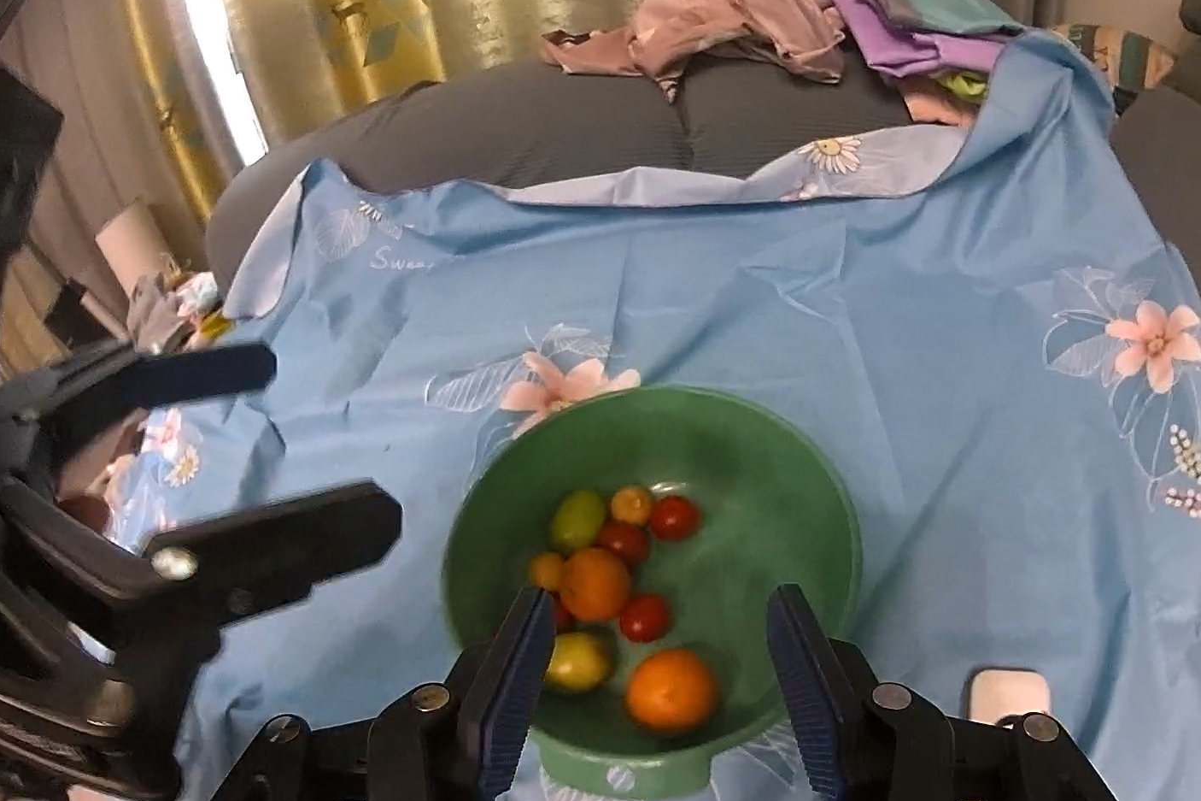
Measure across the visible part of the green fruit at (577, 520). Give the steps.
Actual size ≈ 4.2 cm
Edges: (561, 551), (594, 491)
Apparent size = √((594 - 561)² + (551 - 491)²) = 68 px
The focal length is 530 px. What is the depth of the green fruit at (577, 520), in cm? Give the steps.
Depth = focal length · actual size / apparent size = 530 · 4.2 / 68 = 32.7 cm
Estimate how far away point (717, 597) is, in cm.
30.1
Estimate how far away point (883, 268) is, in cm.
48.2
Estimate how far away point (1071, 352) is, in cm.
40.0
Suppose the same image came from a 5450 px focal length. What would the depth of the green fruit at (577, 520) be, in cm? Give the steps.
Depth = focal length · actual size / apparent size = 5450 · 4.2 / 68 = 336.6 cm
